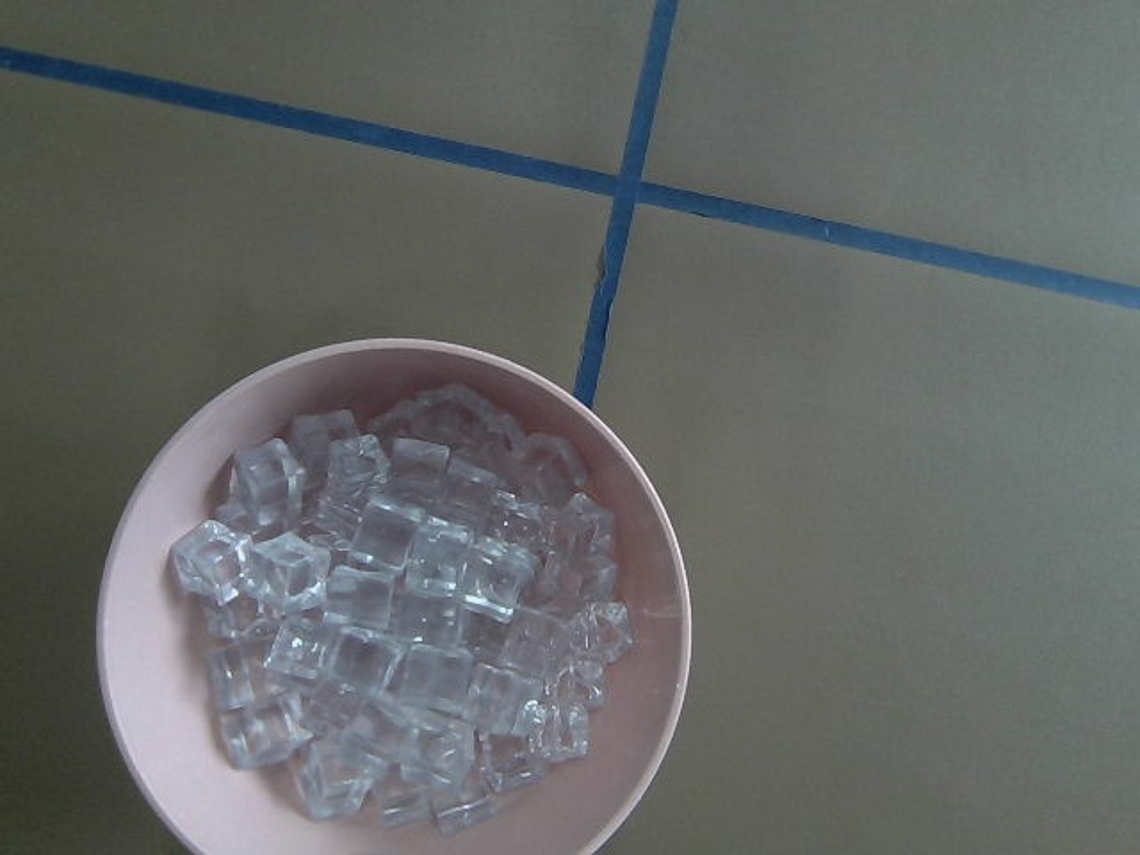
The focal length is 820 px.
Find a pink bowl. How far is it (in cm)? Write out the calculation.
Location: (223, 811)
Edge pixels: (100, 597), (686, 597)
Size in pixels = 686 - 100 = 586 px
True size ≈ 20.1 cm
Depth = focal length * true size / size in pixels = 820 * 20.1 / 586 = 28.1 cm
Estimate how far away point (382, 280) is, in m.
0.380
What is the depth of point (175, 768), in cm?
29.3
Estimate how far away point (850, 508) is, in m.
0.384
